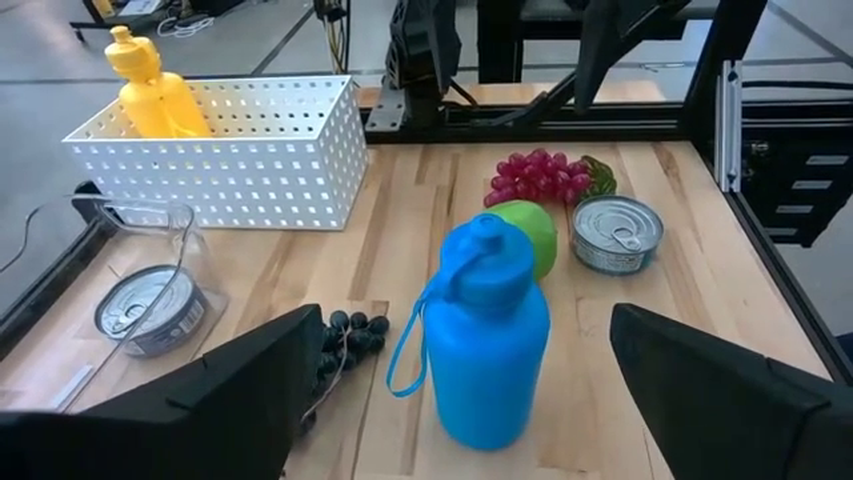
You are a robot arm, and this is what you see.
- With respect to the gripper's fingertips, which is closer: the green apple or the cap at x=487, y=247?
- The cap
- in the photo, does the green apple have to go down or up to get to the blue bottle?
- Down
- Is the blue bottle located right of the jaws in this frame?
- Yes
- i need to know: does the green apple go farther from the camera or closer to the camera when it's moved to the blue bottle?
- Closer
